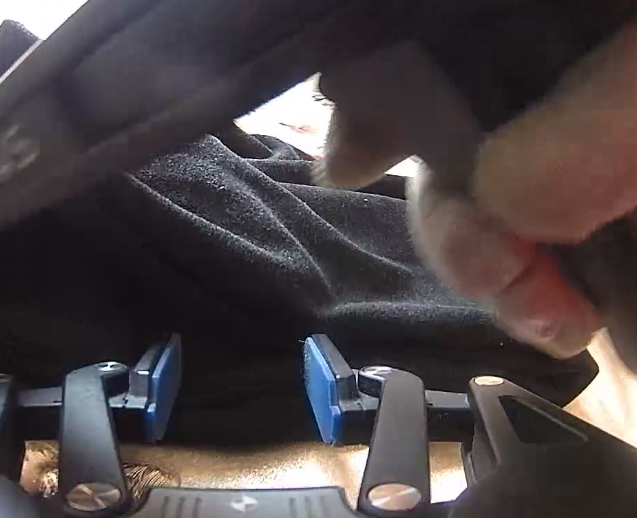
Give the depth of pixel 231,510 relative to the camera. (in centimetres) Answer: 6.1 centimetres.
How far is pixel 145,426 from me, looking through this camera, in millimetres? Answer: 95 millimetres.
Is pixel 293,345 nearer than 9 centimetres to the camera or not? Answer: No.
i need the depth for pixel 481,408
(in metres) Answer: 0.088 metres.
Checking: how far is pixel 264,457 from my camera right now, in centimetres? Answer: 15.0 centimetres.
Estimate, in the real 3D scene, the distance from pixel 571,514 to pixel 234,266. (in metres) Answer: 0.121 metres.
